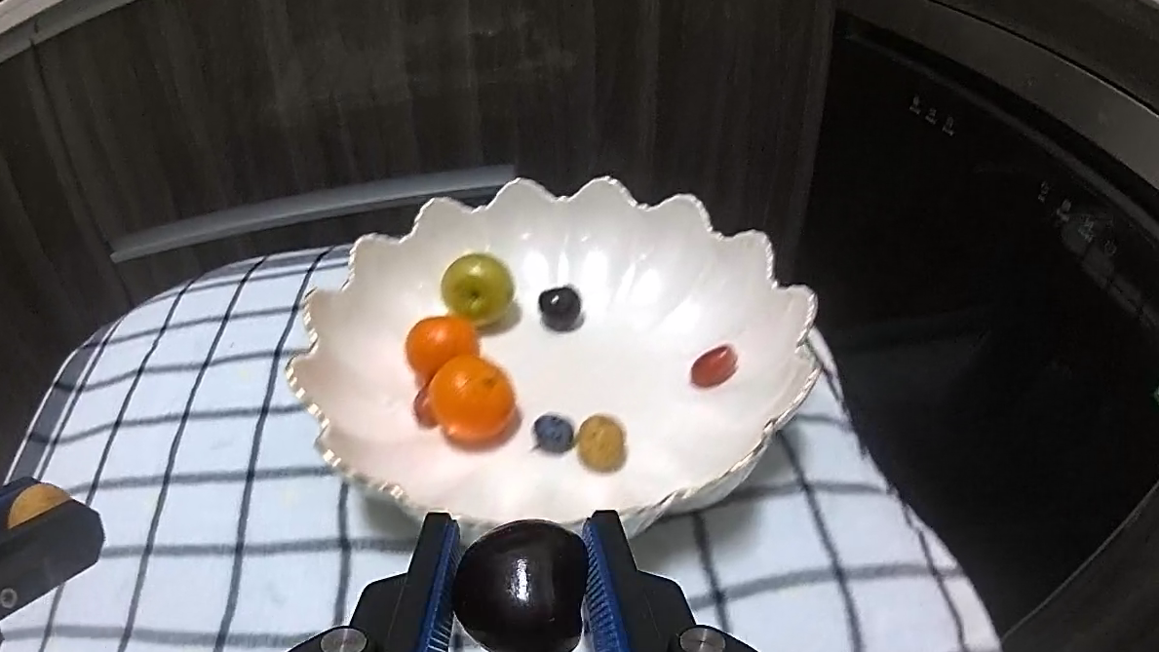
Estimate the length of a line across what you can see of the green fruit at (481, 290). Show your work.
Physical size ~ 4.6 cm
Edges: (441, 290), (514, 290)
Apparent size = 514 - 441 = 73 px
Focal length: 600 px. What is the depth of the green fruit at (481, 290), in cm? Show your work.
Depth = focal length * physical size / apparent size = 600 * 4.6 / 73 = 37.8 cm
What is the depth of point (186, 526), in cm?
30.2
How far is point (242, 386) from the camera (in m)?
0.38
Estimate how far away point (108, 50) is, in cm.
52.2
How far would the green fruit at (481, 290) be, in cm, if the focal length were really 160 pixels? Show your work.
Depth = focal length * physical size / apparent size = 160 * 4.6 / 73 = 10.1 cm
